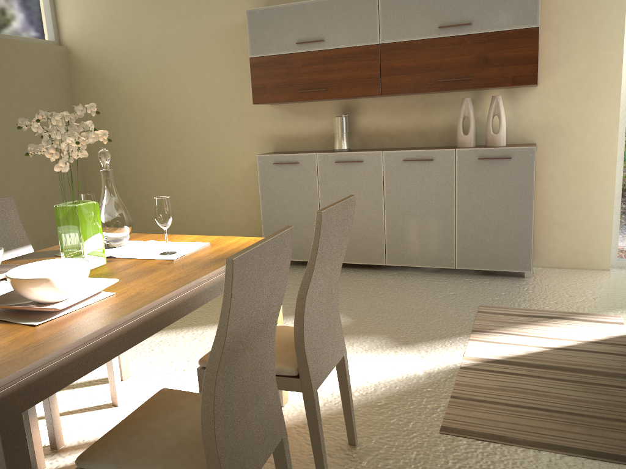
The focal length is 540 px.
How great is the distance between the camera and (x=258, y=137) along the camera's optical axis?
5.19m

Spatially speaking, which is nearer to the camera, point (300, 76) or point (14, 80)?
point (300, 76)

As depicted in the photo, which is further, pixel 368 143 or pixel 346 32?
pixel 368 143

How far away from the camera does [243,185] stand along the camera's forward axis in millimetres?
5364

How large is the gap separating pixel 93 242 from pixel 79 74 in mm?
4499

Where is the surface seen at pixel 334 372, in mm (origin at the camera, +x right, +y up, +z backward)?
(110, -722, -2825)

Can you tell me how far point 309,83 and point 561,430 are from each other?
3283 millimetres

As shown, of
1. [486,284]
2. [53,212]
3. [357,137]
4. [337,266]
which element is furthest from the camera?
[53,212]

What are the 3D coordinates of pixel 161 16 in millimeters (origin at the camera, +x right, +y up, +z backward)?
(-1486, 2132, -5303)

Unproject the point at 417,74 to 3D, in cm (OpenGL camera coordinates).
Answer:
(81, 124, -420)

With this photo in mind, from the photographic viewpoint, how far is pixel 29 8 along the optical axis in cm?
548

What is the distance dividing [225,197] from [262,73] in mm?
1367

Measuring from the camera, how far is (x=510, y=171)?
4095mm

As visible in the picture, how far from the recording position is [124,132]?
5.76 meters

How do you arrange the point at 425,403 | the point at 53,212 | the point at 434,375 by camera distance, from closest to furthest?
the point at 425,403, the point at 434,375, the point at 53,212

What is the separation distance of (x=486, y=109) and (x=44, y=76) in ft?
14.3

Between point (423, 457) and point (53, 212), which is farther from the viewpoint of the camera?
point (53, 212)

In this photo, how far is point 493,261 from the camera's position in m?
4.28

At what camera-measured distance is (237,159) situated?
532cm

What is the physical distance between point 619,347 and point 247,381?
238 cm

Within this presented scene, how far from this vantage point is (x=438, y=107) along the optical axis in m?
4.52

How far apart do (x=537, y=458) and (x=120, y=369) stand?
203 centimetres

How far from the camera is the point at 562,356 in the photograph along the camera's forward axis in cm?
286
